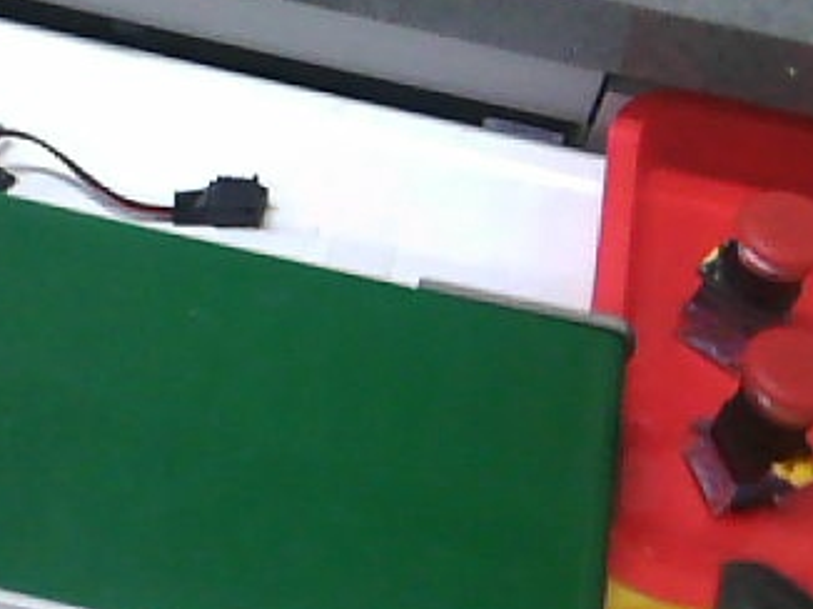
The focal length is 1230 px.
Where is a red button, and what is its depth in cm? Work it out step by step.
Pixel: (799, 378)
Edges: (783, 422), (812, 335)
Apparent span = √((812 - 783)² + (422 - 335)²) = 92 px
True span ≈ 3.3 cm
Distance = focal length × true span / apparent span = 1230 × 3.3 / 92 = 44.1 cm
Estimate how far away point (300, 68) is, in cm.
58.6
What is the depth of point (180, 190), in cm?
53.0
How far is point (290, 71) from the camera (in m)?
0.589
